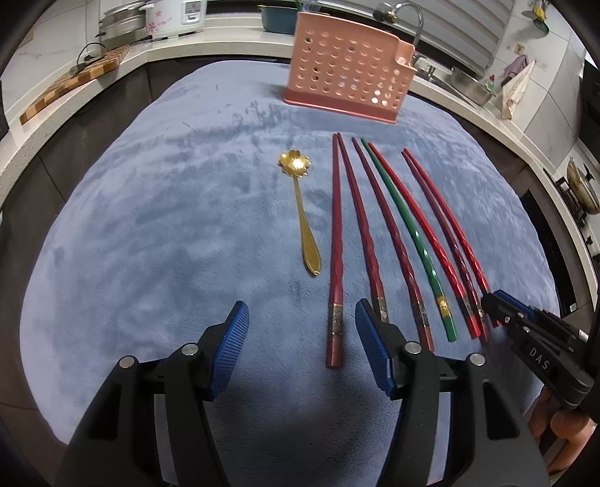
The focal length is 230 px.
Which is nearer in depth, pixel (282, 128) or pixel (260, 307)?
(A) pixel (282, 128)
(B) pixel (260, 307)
(B)
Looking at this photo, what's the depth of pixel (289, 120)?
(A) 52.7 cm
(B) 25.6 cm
(B)
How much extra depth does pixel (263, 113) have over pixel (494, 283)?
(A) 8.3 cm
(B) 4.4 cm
(A)
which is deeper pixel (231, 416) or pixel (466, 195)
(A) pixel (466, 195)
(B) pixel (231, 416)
(A)
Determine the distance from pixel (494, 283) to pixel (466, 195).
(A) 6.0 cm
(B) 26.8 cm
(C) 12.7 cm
(C)
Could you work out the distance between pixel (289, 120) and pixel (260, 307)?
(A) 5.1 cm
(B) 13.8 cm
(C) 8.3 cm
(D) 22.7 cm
(D)
